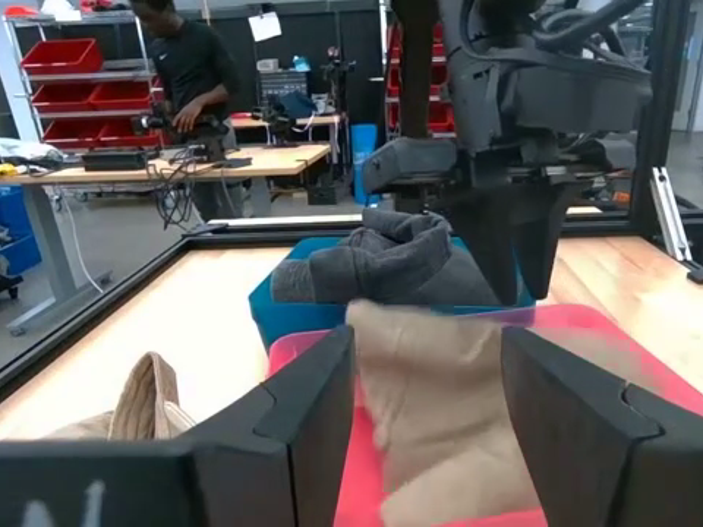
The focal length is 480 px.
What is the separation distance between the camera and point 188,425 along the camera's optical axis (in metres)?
0.313

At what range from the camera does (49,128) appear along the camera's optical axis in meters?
4.855

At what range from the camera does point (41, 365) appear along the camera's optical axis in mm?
499

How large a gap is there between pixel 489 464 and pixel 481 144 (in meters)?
0.178

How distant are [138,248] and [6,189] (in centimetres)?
89.2

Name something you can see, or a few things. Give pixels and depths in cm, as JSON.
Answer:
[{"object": "dark grey crumpled hat", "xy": [384, 264], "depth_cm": 41.6}]

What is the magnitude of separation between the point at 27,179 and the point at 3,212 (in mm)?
1480

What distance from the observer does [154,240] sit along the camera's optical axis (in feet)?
12.602

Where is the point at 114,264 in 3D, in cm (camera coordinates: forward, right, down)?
(339.6, -162.6, 0.6)

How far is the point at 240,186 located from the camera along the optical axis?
248.3 cm

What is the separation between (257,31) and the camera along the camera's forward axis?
4.832m

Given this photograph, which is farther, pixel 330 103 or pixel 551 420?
pixel 330 103

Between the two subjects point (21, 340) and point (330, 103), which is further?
point (330, 103)

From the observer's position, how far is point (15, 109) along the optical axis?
190.32 inches

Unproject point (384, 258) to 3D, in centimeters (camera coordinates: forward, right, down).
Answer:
(42.1, 3.0, -0.4)

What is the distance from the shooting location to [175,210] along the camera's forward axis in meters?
2.353

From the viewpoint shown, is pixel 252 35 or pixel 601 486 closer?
pixel 601 486

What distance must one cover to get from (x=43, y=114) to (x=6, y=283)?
231.1cm
